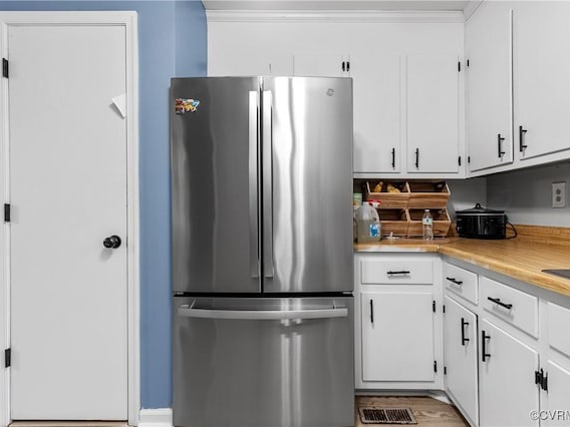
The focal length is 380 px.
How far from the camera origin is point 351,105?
181 centimetres

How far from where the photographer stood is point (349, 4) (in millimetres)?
2407

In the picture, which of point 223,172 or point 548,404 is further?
point 223,172

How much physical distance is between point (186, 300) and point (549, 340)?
4.60 ft

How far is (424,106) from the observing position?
2.48m

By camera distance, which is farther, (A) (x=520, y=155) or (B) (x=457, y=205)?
(B) (x=457, y=205)

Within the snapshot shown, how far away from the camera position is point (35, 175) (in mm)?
1827

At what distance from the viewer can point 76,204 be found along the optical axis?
6.02ft

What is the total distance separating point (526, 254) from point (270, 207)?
3.71 feet

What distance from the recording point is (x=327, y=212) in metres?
1.80

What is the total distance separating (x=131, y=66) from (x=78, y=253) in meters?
0.95

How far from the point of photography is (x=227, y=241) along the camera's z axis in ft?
5.80

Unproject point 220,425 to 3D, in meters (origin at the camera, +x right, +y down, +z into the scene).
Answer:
(-0.31, 1.00, 1.79)

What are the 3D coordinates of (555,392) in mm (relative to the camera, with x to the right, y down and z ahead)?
(796, 528, 1156)

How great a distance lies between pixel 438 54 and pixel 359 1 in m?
0.60

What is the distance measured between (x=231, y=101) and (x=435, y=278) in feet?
4.64

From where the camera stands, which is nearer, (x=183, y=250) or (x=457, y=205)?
(x=183, y=250)

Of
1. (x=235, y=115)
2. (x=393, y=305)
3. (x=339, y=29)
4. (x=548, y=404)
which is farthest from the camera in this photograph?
(x=339, y=29)

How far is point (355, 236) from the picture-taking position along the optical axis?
94.6 inches

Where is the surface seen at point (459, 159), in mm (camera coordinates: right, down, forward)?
(1121, -347, 2507)

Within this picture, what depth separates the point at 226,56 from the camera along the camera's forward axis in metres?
2.49

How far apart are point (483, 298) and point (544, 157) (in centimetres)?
68

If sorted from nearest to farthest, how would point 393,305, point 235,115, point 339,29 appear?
point 235,115
point 393,305
point 339,29
